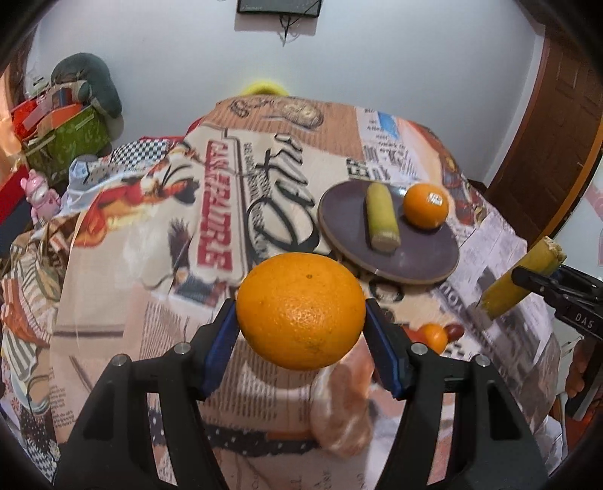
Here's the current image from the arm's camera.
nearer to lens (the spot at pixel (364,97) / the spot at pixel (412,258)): the spot at pixel (412,258)
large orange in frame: yes
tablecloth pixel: (158,294)
